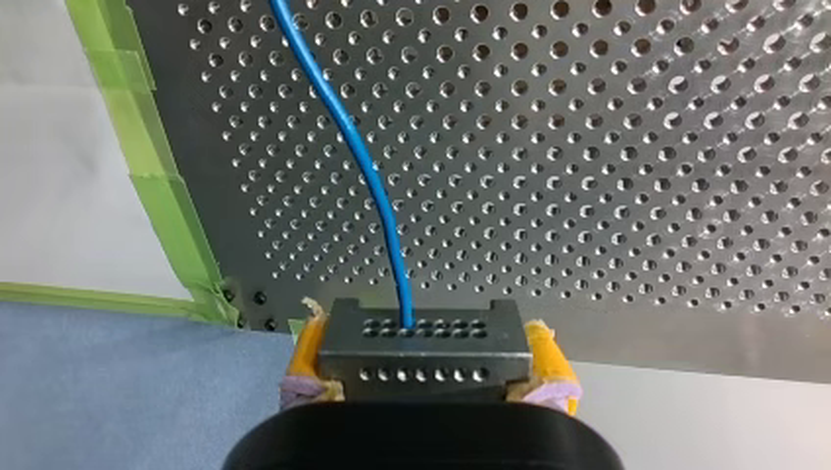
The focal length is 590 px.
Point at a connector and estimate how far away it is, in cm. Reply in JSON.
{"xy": [422, 339], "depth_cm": 11.6}
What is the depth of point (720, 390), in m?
0.438
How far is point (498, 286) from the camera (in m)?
0.418
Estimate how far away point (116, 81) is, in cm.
38.0
